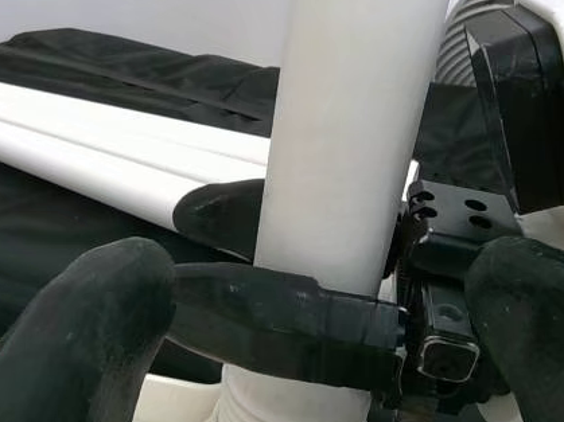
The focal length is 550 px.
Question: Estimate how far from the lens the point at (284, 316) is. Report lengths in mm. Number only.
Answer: 126

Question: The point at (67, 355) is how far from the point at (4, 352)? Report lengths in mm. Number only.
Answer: 7

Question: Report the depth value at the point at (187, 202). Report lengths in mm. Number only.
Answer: 198

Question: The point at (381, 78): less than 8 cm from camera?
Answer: No.

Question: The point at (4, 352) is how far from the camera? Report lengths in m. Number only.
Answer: 0.062

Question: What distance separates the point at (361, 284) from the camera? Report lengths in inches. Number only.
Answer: 5.7

